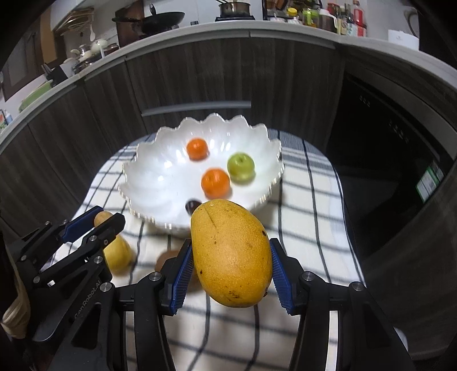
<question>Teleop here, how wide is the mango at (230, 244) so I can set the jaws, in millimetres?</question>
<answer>approximately 45 millimeters</answer>
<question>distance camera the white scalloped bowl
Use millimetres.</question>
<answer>approximately 336 millimeters</answer>
